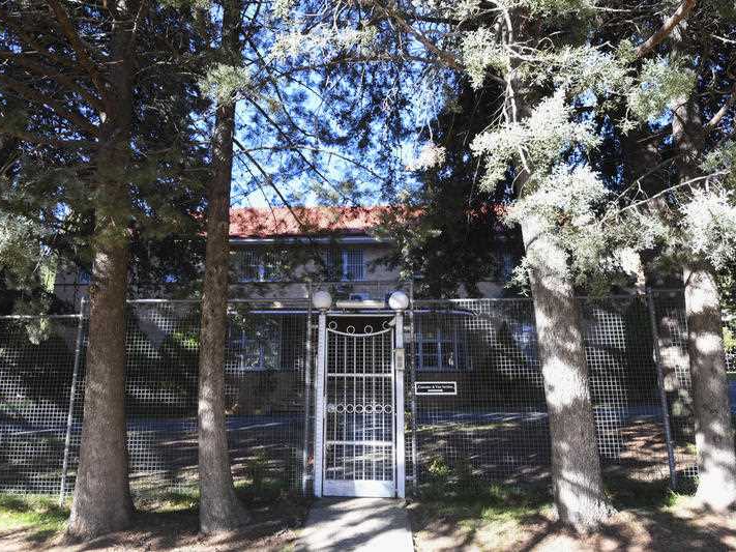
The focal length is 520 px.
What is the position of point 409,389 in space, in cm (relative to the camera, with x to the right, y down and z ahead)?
(58, 161, 735)

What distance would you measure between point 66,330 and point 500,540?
680cm

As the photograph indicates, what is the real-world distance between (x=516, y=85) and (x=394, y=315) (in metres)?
3.38

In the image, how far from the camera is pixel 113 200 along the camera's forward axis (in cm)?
485

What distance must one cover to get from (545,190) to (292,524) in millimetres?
4662

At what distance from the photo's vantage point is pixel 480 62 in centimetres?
523

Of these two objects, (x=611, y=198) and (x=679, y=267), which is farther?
(x=611, y=198)

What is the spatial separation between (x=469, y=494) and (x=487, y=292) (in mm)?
12691

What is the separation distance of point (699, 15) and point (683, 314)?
4.36m

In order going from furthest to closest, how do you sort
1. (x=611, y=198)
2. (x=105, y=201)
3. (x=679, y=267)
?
(x=611, y=198), (x=679, y=267), (x=105, y=201)

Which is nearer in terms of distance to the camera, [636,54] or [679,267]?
[636,54]

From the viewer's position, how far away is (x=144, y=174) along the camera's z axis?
5082mm

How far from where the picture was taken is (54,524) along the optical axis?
632 cm

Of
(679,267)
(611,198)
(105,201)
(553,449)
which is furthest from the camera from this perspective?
(611,198)

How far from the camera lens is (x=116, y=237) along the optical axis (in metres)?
4.99

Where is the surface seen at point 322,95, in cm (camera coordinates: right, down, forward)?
(-70, -277, 793)

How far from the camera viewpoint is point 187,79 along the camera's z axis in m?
6.90

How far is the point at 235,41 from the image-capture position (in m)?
6.58

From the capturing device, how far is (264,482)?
24.2 ft

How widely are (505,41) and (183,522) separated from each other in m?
6.95

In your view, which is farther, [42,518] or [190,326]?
[190,326]

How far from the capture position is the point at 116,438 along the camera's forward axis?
601cm

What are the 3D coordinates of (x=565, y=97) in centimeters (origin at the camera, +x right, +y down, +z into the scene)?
(209, -189, 554)
